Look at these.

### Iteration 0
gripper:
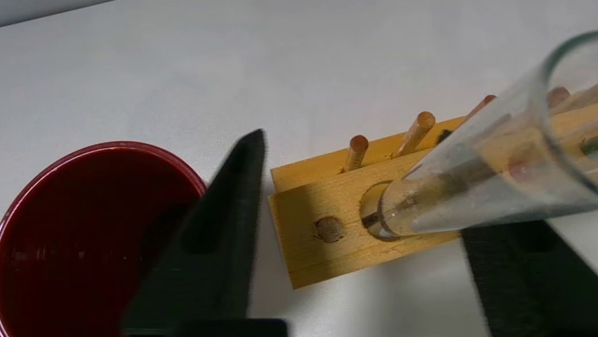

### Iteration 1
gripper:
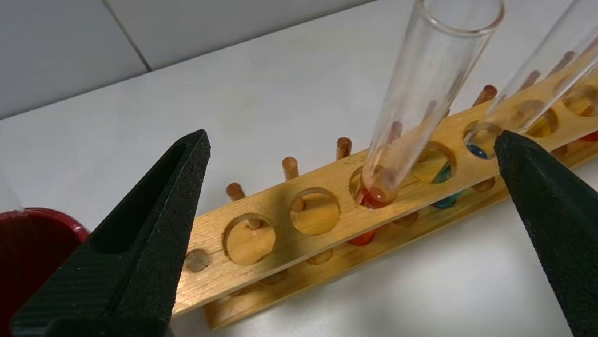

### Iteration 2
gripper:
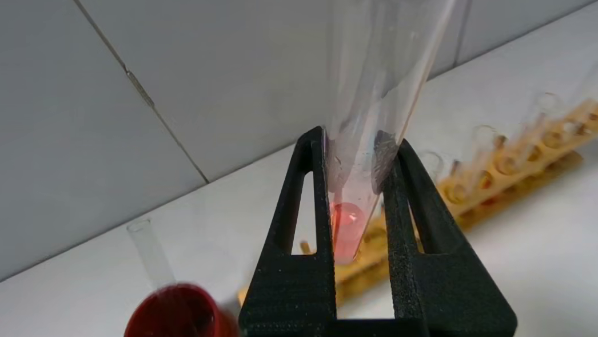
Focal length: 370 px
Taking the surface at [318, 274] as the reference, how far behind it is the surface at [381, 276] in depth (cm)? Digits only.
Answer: 32
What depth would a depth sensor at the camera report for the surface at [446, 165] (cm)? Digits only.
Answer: 46
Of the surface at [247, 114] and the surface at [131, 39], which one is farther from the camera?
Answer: surface at [247, 114]
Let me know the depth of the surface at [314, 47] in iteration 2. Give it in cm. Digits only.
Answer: 40
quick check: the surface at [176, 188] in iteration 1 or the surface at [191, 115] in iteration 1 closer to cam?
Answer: surface at [176, 188] in iteration 1
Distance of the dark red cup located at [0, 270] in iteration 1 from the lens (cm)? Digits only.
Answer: 19
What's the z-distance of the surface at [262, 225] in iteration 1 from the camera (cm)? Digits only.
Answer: 17
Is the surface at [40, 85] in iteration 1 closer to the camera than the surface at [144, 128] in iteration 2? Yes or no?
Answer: Yes
